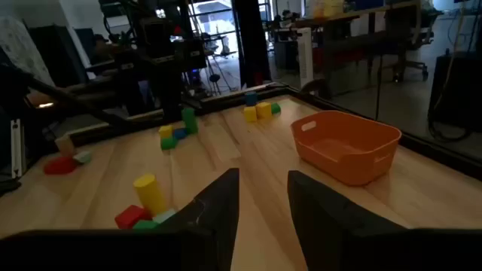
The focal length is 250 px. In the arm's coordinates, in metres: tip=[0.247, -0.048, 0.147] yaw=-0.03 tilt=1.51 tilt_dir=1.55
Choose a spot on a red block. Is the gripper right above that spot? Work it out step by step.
Red block: pixel (134, 214)
Going straight down, the gripper lands: below the picture
Offset right in the picture: about -0.180 m
Offset up in the picture: about 0.158 m
Picture right, in the arm's axes = (cos(yaw), sin(yaw)) = (cos(-0.03), sin(-0.03)) = (1.000, -0.030)
Picture up, in the arm's axes = (-sin(yaw), cos(yaw)) = (0.030, 1.000)
Move = offset right * picture right + offset up * picture up = -0.180 * (1.000, -0.030) + 0.158 * (0.030, 1.000) = (-0.175, 0.163) m
Goal = tip + move = (0.247, -0.048) + (-0.175, 0.163) = (0.072, 0.115) m
Distance to move = sqrt((-0.175)^2 + 0.163^2) = 0.239 m
Lined up (within 0.02 m)? 0.239 >= 0.02, so no
